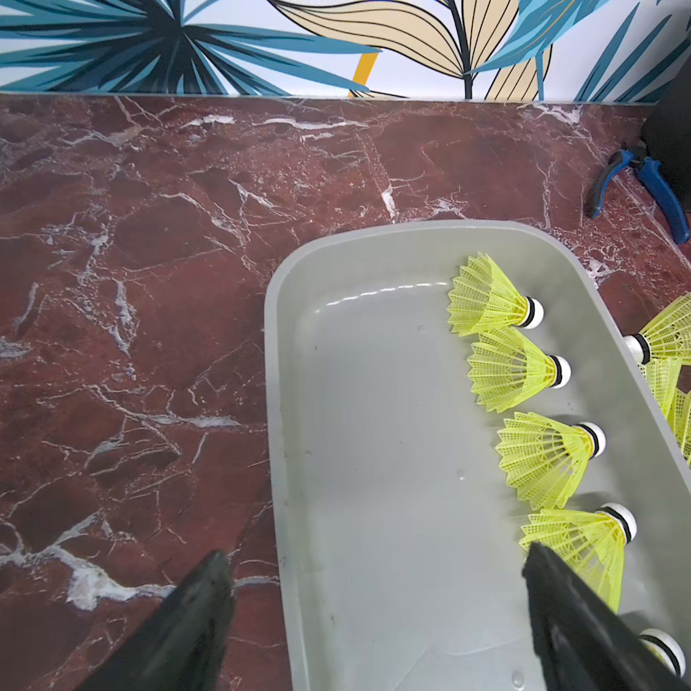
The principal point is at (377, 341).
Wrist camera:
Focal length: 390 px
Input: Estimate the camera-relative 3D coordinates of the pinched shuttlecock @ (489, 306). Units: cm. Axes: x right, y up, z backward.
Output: 8.7, 2.8, -30.4
